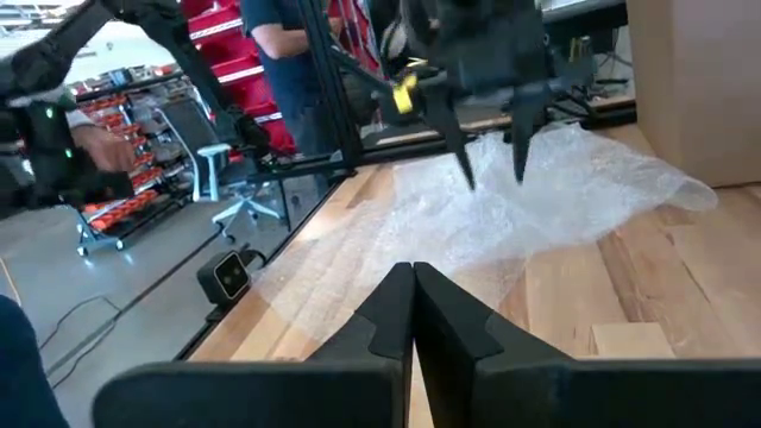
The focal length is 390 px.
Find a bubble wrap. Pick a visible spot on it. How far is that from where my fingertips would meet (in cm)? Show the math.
Where the fingertips would meet: pixel (417, 282), depth ≈ 10.9 cm
Bubble wrap: pixel (473, 232), depth ≈ 44.9 cm
Forward = object depth - fingertip depth = 44.9 - 10.9 = 34.0 cm
Right of the fingertips ≈ 9.8 cm
Down from the fingertips ≈ 0.0 cm
Straight-line distance = √(forward² + right² + down²) = √(34.0² + 9.8² + 0.0²) = 35.4 cm
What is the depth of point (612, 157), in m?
0.51
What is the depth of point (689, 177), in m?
0.40
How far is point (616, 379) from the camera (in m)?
0.04
